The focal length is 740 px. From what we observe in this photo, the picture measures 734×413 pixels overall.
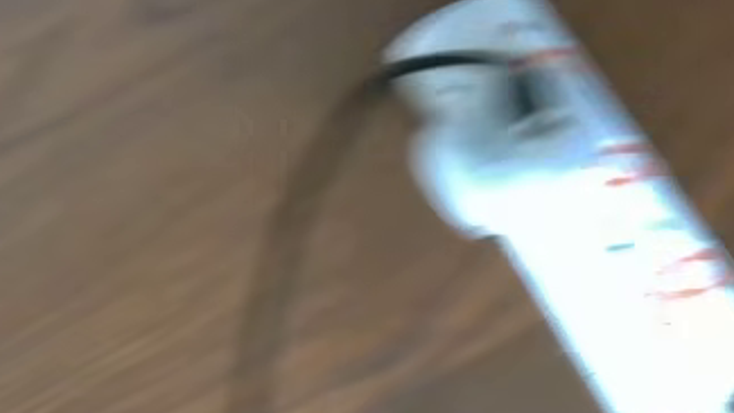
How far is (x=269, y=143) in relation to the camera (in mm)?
387

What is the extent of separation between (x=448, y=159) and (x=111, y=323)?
20.5cm

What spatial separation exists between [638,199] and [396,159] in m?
0.116

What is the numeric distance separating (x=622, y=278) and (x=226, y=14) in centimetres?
25.4

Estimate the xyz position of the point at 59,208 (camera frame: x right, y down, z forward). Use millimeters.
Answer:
(-172, 2, 409)

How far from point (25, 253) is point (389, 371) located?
0.719ft

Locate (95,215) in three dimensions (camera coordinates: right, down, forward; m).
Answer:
(-0.149, 0.005, 0.402)

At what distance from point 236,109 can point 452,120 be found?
0.463 ft

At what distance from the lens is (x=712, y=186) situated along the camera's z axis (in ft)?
1.065

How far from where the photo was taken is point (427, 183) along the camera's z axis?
35.9cm

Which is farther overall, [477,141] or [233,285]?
[233,285]

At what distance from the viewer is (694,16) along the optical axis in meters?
0.348

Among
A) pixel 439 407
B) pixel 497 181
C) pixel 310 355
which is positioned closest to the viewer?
pixel 497 181

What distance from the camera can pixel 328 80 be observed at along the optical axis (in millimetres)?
388

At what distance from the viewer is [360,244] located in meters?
0.359

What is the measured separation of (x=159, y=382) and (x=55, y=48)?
0.212 meters

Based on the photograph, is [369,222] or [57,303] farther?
[57,303]

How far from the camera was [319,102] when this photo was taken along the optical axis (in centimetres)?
38.6

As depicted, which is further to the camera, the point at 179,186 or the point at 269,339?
the point at 179,186

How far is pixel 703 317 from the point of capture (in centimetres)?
28.8

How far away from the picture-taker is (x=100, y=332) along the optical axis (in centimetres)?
38.2

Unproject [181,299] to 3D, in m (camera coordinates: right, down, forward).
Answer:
(-0.096, 0.048, 0.376)

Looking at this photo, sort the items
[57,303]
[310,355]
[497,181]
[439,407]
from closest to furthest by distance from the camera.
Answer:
[497,181], [439,407], [310,355], [57,303]
